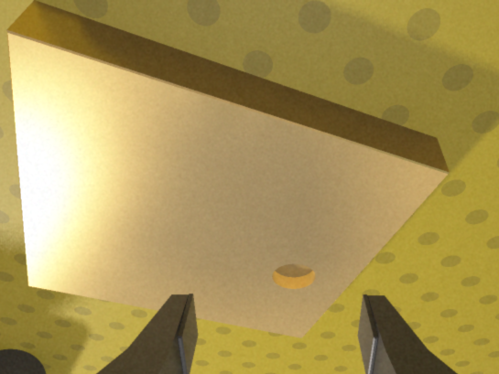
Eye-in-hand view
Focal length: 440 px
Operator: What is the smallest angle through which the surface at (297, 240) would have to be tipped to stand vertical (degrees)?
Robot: 90 degrees.
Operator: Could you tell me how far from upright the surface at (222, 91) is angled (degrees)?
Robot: 0 degrees.
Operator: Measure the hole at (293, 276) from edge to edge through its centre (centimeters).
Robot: 2 centimeters.
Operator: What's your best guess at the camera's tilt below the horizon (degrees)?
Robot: 46 degrees.
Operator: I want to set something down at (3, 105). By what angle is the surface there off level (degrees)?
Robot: 0 degrees.
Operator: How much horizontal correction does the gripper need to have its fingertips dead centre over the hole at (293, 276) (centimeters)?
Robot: 6 centimeters.
